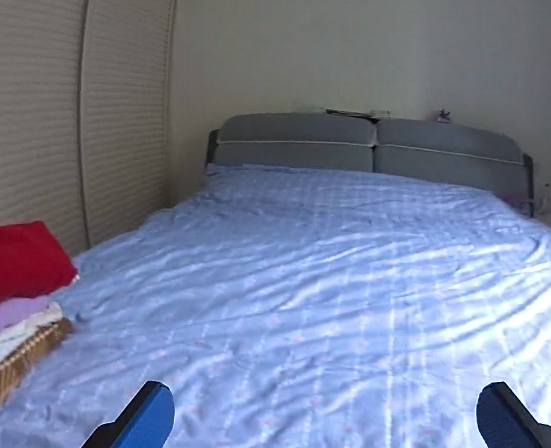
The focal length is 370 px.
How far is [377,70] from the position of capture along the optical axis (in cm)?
209.8

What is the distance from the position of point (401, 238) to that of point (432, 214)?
15.51 inches

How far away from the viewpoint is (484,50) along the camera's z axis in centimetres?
189.1

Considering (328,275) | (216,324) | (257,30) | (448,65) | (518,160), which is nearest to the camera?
(216,324)

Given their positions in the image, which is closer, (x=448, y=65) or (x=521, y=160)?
(x=521, y=160)

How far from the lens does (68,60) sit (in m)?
1.440

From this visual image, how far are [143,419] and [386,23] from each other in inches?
96.18

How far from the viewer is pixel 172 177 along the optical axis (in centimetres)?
255.3

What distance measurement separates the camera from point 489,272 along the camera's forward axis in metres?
0.828

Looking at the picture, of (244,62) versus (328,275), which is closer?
(328,275)

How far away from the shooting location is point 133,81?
1987 millimetres

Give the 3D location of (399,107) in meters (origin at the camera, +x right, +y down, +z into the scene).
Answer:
(0.738, -0.739, 2.117)

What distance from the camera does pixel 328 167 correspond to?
1.937m

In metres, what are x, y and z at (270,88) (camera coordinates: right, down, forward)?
(-0.049, -0.873, 2.266)

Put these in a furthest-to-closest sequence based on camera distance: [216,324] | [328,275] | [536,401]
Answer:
1. [328,275]
2. [216,324]
3. [536,401]

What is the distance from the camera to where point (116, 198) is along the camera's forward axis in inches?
78.16

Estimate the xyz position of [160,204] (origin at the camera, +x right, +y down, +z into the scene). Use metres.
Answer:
(-0.807, -0.152, 2.499)

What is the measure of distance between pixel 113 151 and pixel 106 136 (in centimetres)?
11.6

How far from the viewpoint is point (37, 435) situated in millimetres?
358

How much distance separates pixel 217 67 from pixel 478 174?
1756 millimetres

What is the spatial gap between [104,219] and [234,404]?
1.708 meters

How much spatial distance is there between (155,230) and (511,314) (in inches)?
42.51
